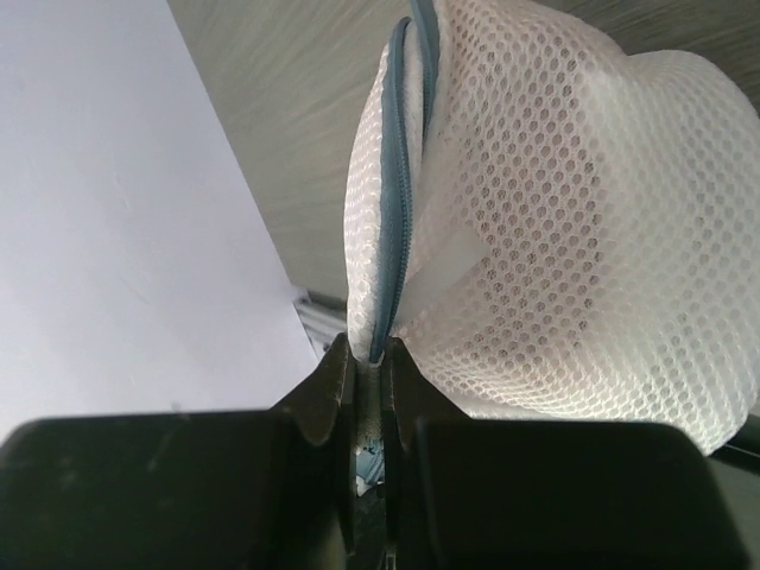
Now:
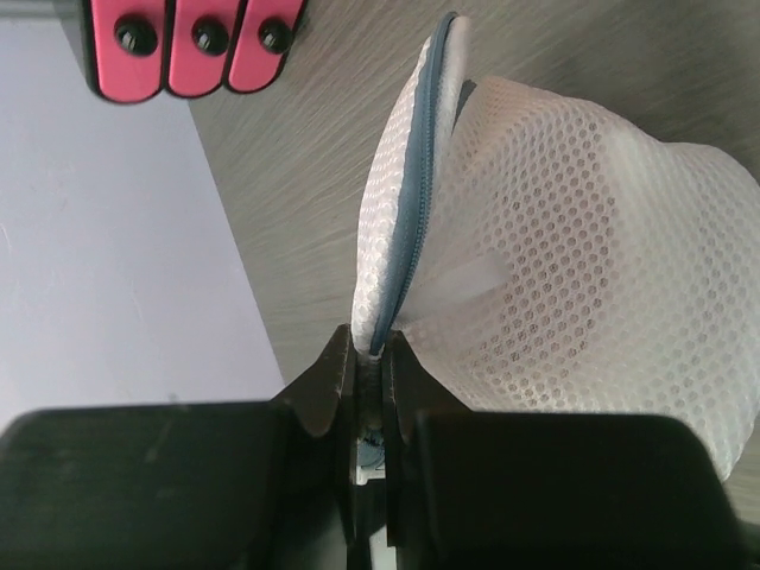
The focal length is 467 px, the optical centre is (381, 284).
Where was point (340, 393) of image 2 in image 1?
on the gripper
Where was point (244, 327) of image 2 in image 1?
[239, 213]
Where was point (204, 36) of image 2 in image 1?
out of view
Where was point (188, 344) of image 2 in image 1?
[183, 234]
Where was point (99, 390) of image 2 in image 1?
[98, 282]
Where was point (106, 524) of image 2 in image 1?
on the gripper
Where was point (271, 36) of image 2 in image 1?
out of view
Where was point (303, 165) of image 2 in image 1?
[275, 19]
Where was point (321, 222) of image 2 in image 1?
[301, 90]
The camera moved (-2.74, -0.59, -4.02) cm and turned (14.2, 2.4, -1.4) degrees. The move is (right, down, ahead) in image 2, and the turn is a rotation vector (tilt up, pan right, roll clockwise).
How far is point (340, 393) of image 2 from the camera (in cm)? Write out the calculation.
In image 1: it moves with the camera, so can't triangulate
Estimated depth: about 9.1 cm
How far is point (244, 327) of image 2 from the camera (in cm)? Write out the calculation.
In image 1: (239, 213)
Lens distortion: small
Corrected for the turn = (239, 213) rotated by (-14.2, -2.4, 1.4) degrees = (219, 326)
Disparity in x = 219 - 244 = -25 px
Pixels from centre = 219 - 381 = -162 px
Depth = (focal length * move right - pixels from centre * move ahead) / disparity = (467 * (-2.74) - (-162) * (-4.02)) / (-25) = (-1279.58 - 651.24) / (-25) = -1930.82 / (-25) = 77.2 cm
